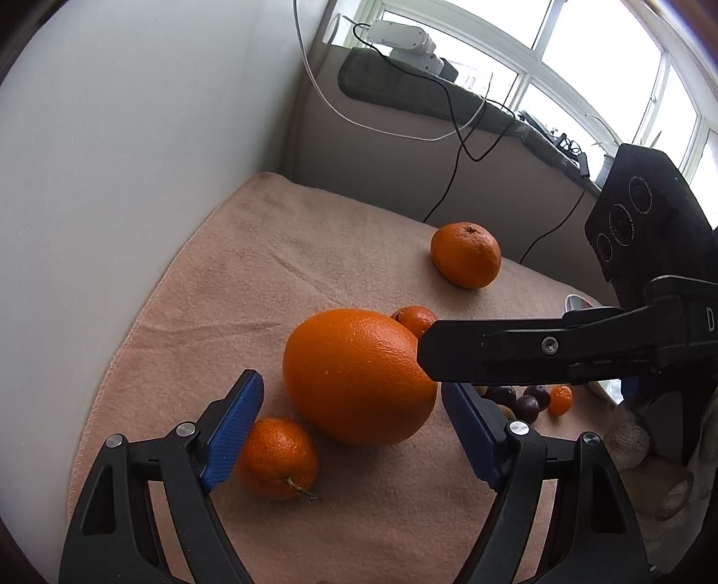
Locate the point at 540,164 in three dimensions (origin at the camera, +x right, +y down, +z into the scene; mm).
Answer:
(338, -243, 370)

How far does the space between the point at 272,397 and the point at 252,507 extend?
61 mm

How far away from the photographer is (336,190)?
17.63 inches

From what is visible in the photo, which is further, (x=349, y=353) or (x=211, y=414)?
(x=349, y=353)

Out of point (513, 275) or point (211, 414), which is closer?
point (211, 414)

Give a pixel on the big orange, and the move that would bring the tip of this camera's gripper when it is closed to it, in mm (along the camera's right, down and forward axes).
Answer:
(359, 375), offset (2, -5, -25)

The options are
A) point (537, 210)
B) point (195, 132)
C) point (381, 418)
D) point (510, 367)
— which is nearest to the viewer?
point (510, 367)

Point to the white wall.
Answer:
(135, 180)

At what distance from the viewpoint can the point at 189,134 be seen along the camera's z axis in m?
0.125

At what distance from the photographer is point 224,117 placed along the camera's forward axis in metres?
0.161

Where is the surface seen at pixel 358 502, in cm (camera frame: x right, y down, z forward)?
(0.2, 10.0, 10.9)

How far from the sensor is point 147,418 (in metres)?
0.099

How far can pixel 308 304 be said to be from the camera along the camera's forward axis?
0.621 feet

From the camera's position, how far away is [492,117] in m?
0.332

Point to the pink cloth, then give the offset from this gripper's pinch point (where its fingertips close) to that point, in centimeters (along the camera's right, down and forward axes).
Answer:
(278, 252), offset (-6.0, -7.2, 8.4)

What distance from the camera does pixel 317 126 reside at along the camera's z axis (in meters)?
0.374

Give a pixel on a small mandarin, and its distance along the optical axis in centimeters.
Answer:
(278, 458), 9.0 centimeters

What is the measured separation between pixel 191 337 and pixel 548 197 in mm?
583

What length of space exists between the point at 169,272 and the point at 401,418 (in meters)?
0.166

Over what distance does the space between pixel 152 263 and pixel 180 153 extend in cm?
7.0

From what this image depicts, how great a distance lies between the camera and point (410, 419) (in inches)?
4.23
